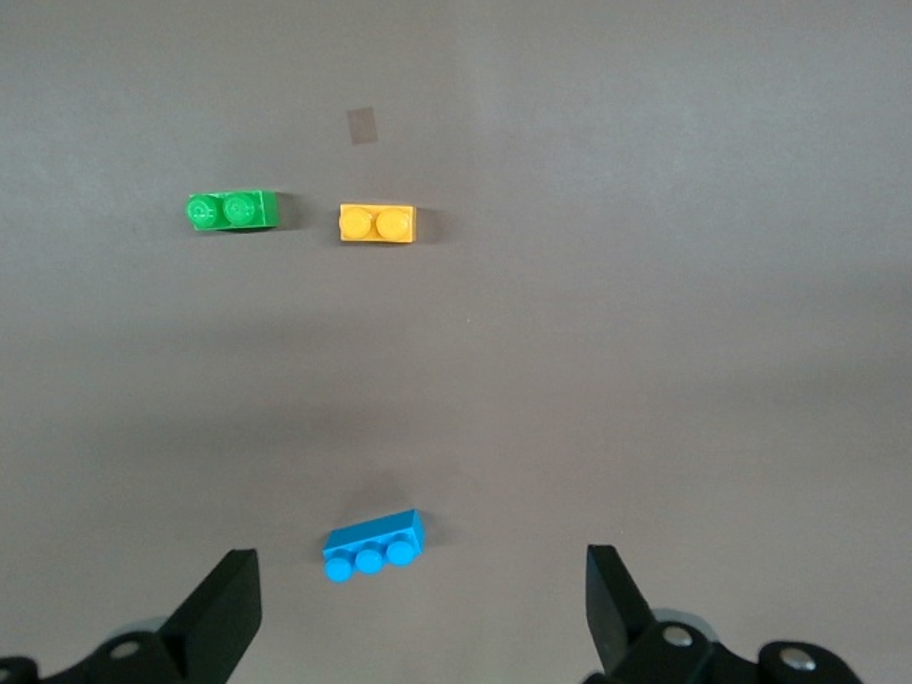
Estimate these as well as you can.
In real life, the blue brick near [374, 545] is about 10.2 centimeters long.
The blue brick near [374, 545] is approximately 5.2 centimeters in width.
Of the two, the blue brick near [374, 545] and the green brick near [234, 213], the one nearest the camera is the green brick.
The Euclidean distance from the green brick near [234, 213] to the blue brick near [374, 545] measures 33.7 centimeters.
